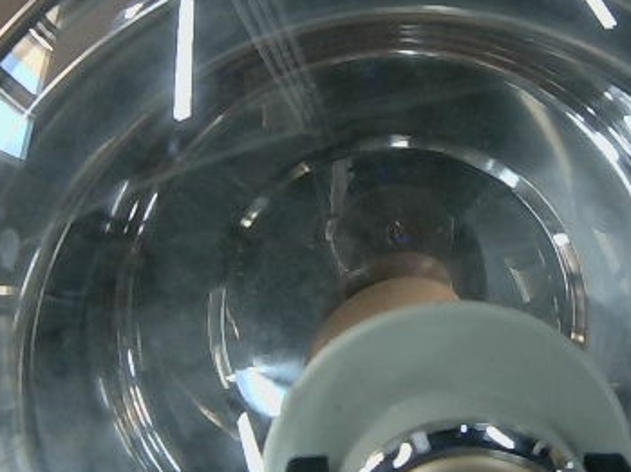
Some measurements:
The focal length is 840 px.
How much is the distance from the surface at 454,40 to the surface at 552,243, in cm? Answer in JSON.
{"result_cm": 8.2}
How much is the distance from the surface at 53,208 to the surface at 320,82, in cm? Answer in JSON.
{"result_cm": 8.1}
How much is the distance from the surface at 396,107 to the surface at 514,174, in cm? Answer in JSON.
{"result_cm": 4.4}
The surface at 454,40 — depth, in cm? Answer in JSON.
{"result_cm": 22.2}
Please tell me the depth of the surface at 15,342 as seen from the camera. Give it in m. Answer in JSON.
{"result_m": 0.212}
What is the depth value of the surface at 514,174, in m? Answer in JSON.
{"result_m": 0.264}
